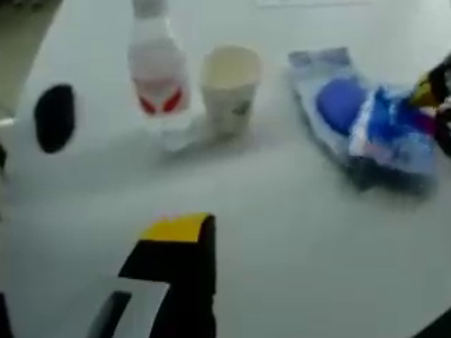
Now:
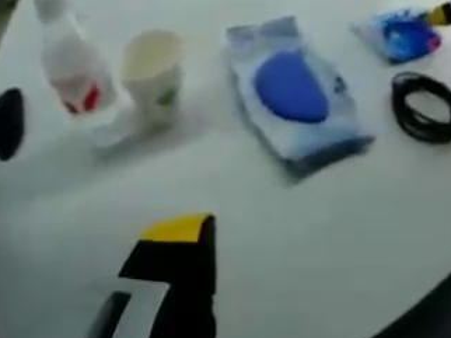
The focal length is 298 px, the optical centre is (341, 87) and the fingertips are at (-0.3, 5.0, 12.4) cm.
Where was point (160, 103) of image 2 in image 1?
[236, 113]
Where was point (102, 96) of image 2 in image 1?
[183, 99]
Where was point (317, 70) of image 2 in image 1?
[372, 97]
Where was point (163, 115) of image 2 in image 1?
[234, 125]
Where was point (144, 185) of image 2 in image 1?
[212, 188]
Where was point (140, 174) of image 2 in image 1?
[205, 178]
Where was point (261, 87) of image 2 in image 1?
[323, 107]
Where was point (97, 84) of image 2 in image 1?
[182, 88]
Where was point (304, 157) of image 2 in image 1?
[367, 171]
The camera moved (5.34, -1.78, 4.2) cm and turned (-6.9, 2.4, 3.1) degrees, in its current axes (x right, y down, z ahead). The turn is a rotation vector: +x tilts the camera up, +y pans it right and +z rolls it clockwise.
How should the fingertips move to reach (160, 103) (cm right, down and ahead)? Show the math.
Match in image 1: (236, 113)
Lens distortion: too large to triangulate
Depth ≈ 24.9 cm
Right of the camera ≈ -17.5 cm
Down from the camera ≈ 1.5 cm
From the fingertips = (right, down, depth) - fingertips = (-17.5, 1.5, 24.9) - (-0.3, 5.0, 12.4) = (-17.2, -3.5, 12.5) cm
Is that point where the fingertips would close? no
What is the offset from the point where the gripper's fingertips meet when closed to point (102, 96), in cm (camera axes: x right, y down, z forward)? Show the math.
Match in image 1: (183, 99)
Lens distortion: too large to triangulate
Depth ≈ 19.9 cm
Right of the camera ≈ -20.9 cm
Down from the camera ≈ 0.8 cm
From the fingertips = (right, down, depth) - fingertips = (-20.9, 0.8, 19.9) - (-0.3, 5.0, 12.4) = (-20.6, -4.2, 7.5) cm
Is that point where the fingertips would close? no
